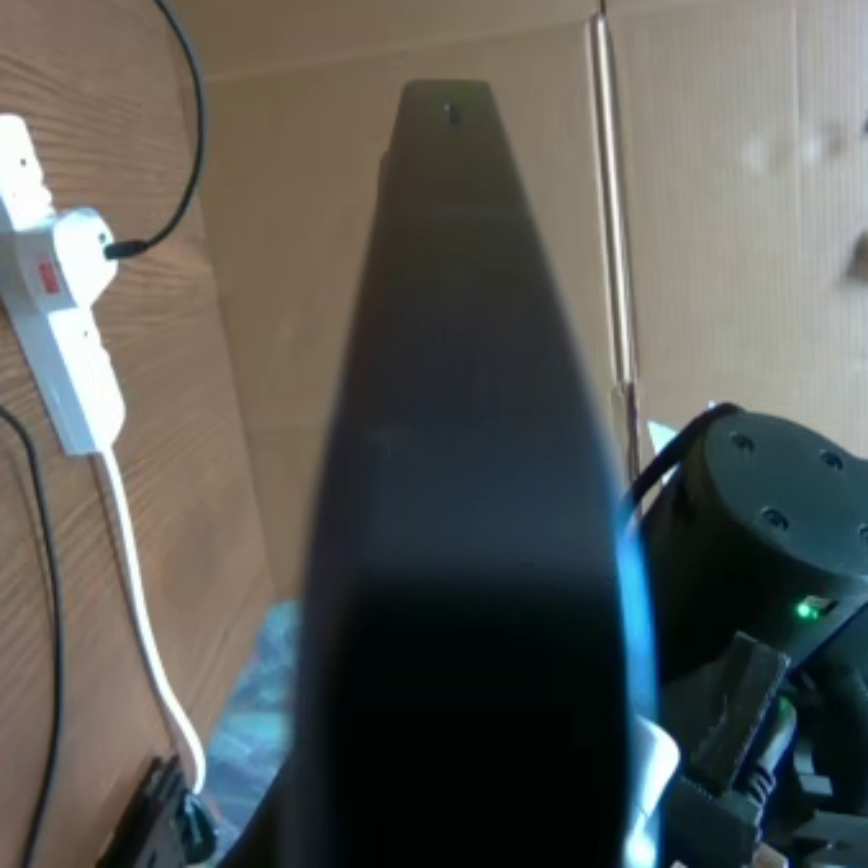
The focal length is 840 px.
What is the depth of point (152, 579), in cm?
64.7
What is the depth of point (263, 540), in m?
0.98
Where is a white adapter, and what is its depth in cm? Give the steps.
Pixel: (42, 245)
Edges: (4, 299), (104, 258)
Span in the image = sqrt((104 - 4)**2 + (299 - 258)**2) = 108 px
Actual span ~ 6.2 cm
Depth = focal length * actual span / span in the image = 840 * 6.2 / 108 = 48.2 cm
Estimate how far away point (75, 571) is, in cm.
52.8
